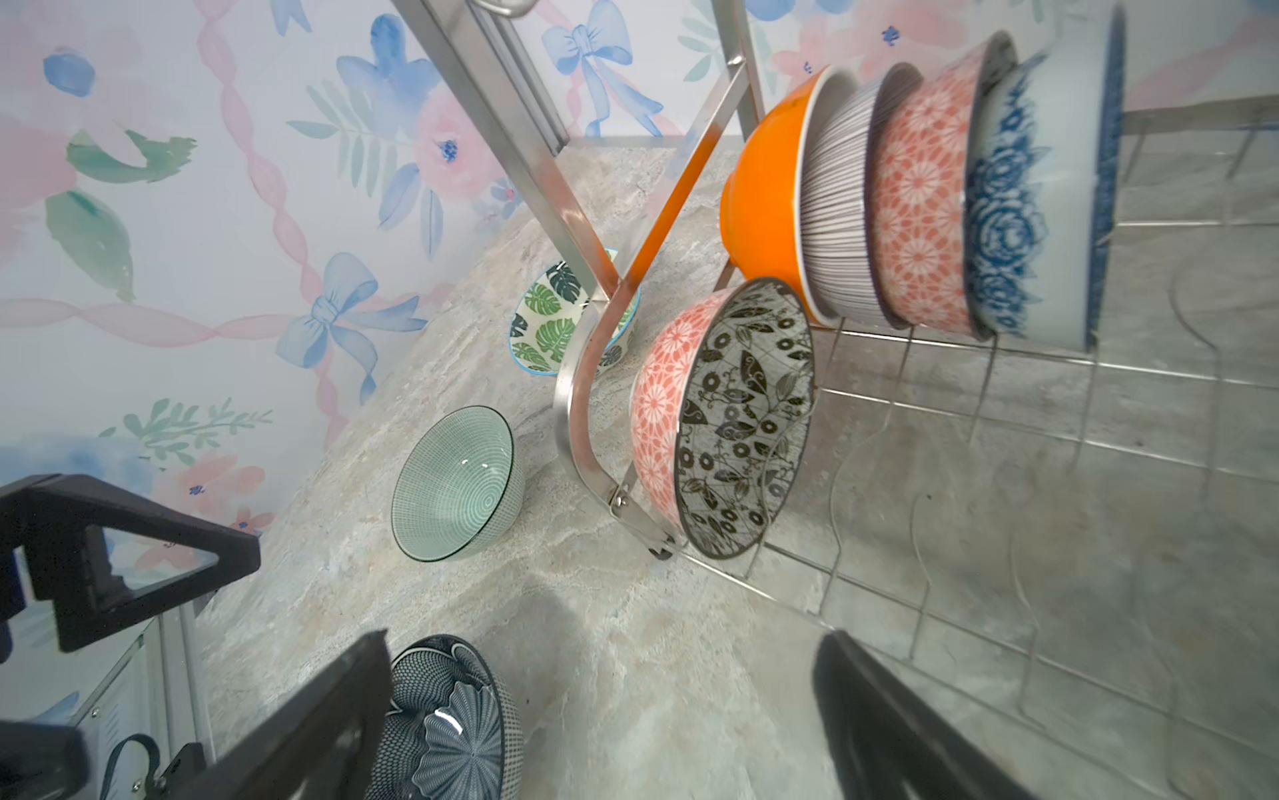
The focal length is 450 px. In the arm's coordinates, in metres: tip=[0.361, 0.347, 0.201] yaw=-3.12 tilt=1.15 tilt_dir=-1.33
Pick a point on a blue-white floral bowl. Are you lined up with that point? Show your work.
Blue-white floral bowl: pixel (1050, 121)
Spot straight below the gripper: (757, 708)
Offset right in the picture ≈ 0.151 m
Offset up in the picture ≈ 0.141 m
Picture right, in the arm's axes = (cos(yaw), sin(yaw)) = (cos(-3.12), sin(-3.12)) = (-1.000, -0.022)
Picture up, in the arm's axes = (-sin(yaw), cos(yaw)) = (0.022, -1.000)
Move = offset right × picture right + offset up × picture up = 0.151 × (-1.000, -0.022) + 0.141 × (0.022, -1.000) = (-0.148, -0.144) m
New position = tip + move = (0.361, 0.347) + (-0.148, -0.144) = (0.213, 0.203) m
Length of the move = √((-0.148)² + (-0.144)²) = 0.206 m
Lined up (within 0.02 m)? 0.206 ≥ 0.02, so no
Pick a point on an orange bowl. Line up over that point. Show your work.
Orange bowl: pixel (761, 190)
Spot straight below the gripper: (757, 708)
Offset right in the picture ≈ 0.065 m
Offset up in the picture ≈ 0.183 m
Picture right, in the arm's axes = (cos(yaw), sin(yaw)) = (cos(-3.12), sin(-3.12)) = (-1.000, -0.022)
Picture up, in the arm's axes = (-sin(yaw), cos(yaw)) = (0.022, -1.000)
Move = offset right × picture right + offset up × picture up = 0.065 × (-1.000, -0.022) + 0.183 × (0.022, -1.000) = (-0.061, -0.184) m
New position = tip + move = (0.361, 0.347) + (-0.061, -0.184) = (0.300, 0.163) m
Length of the move = √((-0.061)² + (-0.184)²) = 0.194 m
Lined up before the move (within 0.02 m)? 0.194 ≥ 0.02, so no
